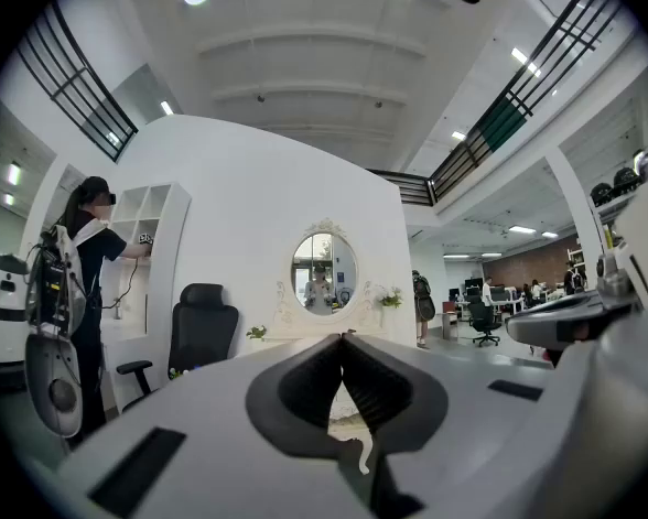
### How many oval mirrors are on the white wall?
There is one oval mirror on the white wall.

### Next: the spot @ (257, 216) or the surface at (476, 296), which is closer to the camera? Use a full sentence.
When the spot @ (257, 216) and the surface at (476, 296) are compared by distance to the camera, the closer is the spot @ (257, 216).

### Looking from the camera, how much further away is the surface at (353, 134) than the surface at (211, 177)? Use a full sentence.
The extra depth of the surface at (353, 134) over the surface at (211, 177) is 2.74 metres.

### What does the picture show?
A wide-angle view of a bright, high-ceilinged white workspace, with a dark gripper in front, a vanity with a mirror, office chairs, and a person in dark clothes standing by white shelves.

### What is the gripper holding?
The gripper doesn't appear to be holding anything.

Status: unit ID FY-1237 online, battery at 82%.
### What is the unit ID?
FY-1237

